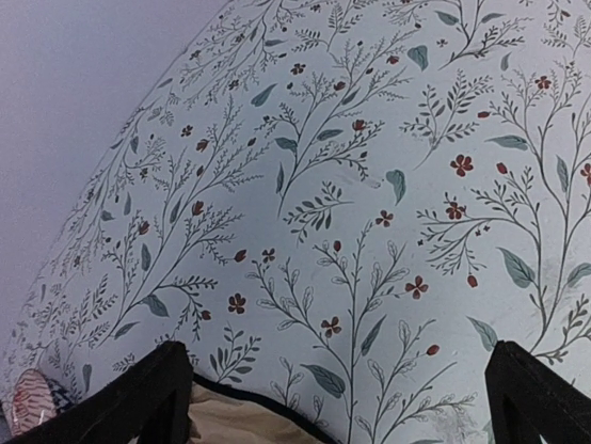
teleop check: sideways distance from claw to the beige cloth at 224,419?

left 7.8 cm

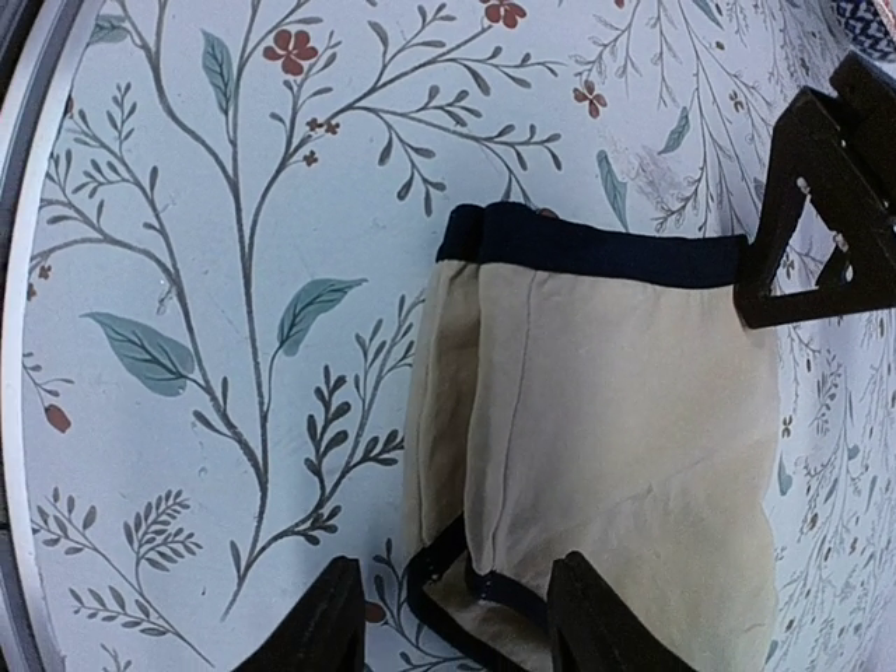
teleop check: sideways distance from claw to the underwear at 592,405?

right 4.3 cm

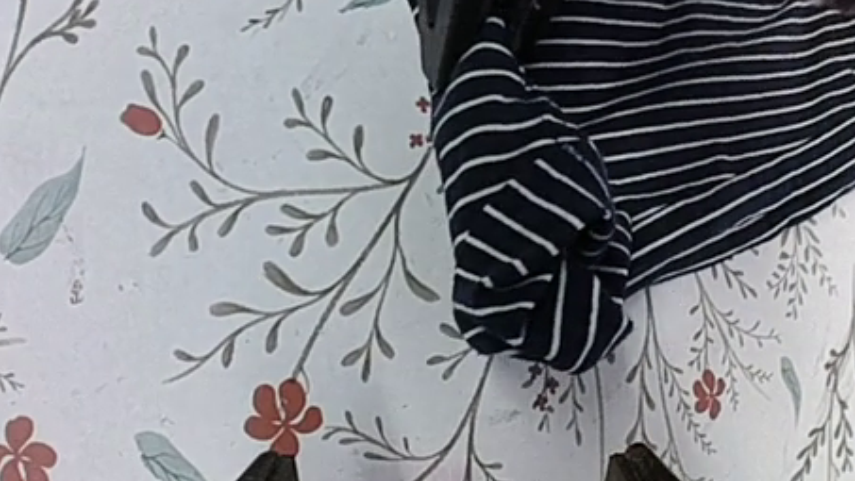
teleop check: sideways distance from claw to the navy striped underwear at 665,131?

right 6.5 cm

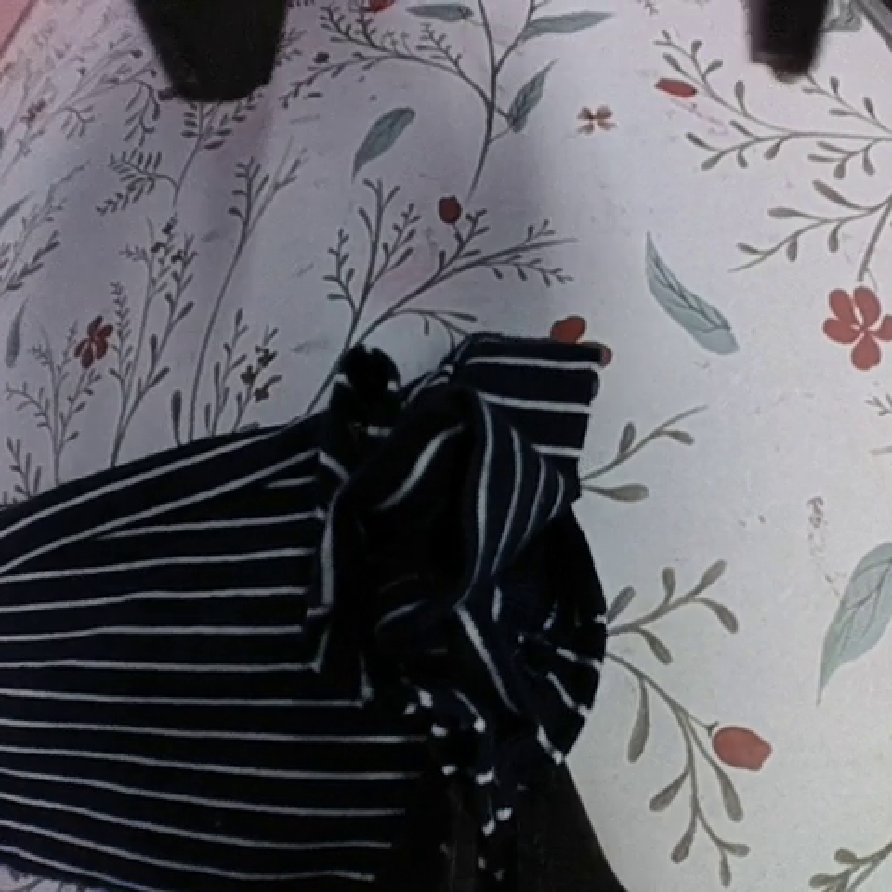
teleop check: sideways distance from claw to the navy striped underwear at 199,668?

left 5.7 cm

